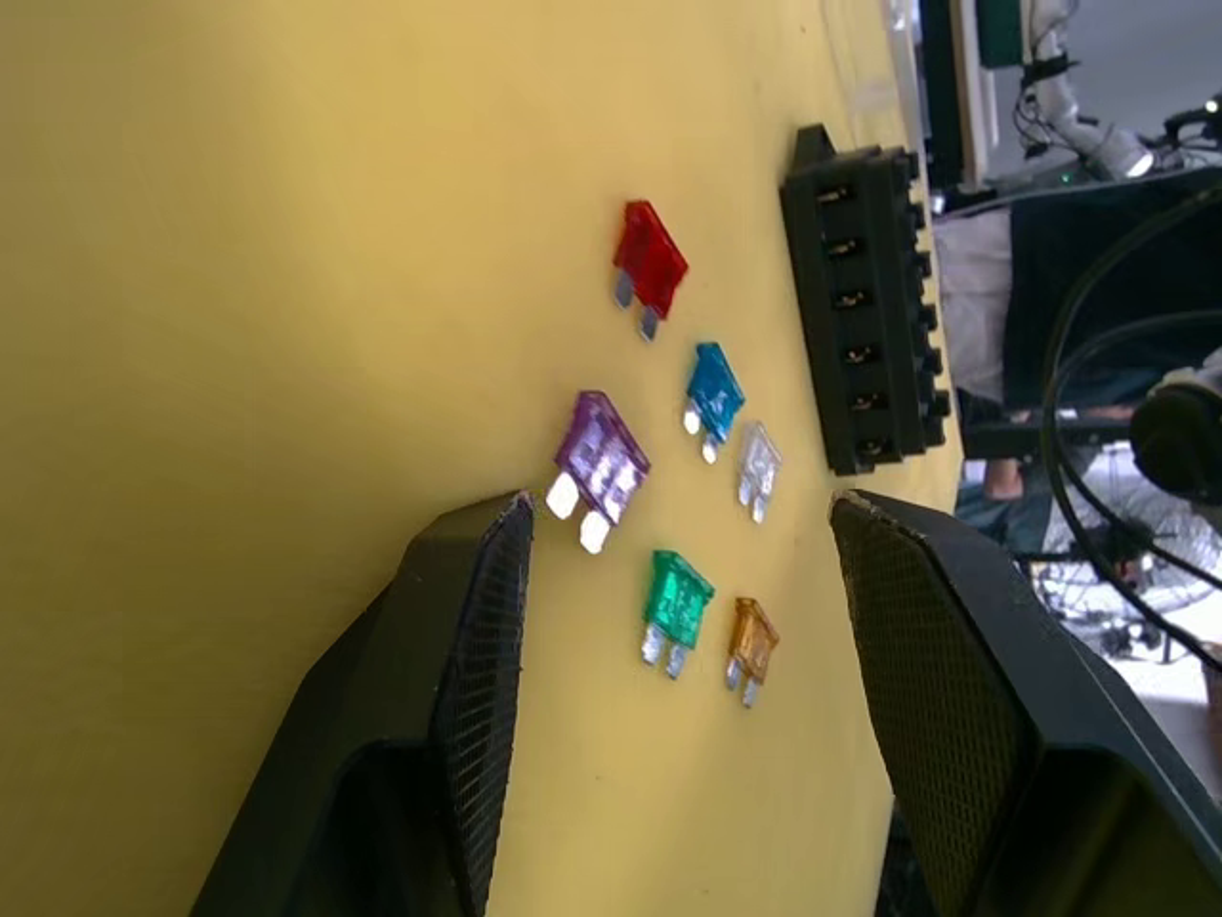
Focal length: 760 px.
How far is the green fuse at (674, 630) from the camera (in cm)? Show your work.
Physical span ≈ 2.0 cm
Edges: (668, 674), (685, 561)
Span in pixels = √((685 - 668)² + (674 - 561)²) = 114 px
Depth = focal length × physical span / span in pixels = 760 × 2.0 / 114 = 13.3 cm
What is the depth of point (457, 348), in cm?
9.5
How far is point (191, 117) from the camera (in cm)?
6.8
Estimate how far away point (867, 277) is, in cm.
21.2
